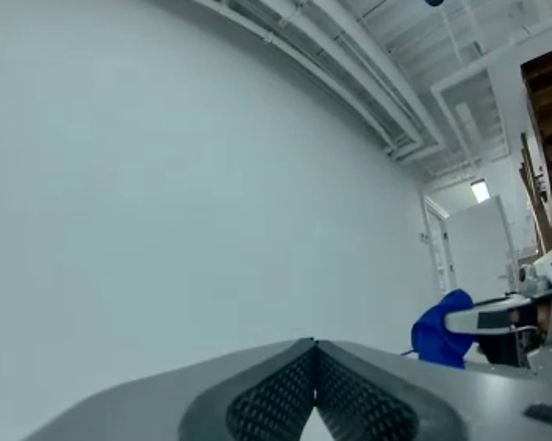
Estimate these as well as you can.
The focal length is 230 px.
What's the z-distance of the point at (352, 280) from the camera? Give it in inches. Estimated at 46.1 inches.
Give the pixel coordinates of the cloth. (440, 333)
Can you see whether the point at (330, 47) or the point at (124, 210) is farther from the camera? It's the point at (330, 47).
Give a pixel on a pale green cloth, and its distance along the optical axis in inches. I can't answer that: there isn't a pale green cloth in the photo.
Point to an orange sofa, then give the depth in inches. No orange sofa in view, so I can't say.
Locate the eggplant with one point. I can't answer that: there isn't an eggplant in the photo.
